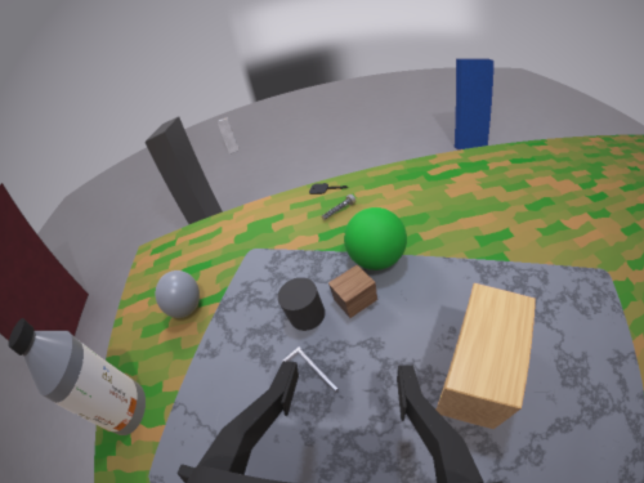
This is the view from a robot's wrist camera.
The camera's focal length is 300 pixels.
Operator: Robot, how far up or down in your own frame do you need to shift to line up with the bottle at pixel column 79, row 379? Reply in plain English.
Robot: 3.0 cm down relative to the gripper axis.
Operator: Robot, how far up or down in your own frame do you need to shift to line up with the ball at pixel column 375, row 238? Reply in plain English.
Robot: 4.2 cm up relative to the gripper axis.
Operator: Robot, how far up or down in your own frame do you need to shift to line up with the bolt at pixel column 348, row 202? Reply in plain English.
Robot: 5.5 cm up relative to the gripper axis.
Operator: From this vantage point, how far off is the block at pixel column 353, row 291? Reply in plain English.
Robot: Estimated at 27.5 cm.
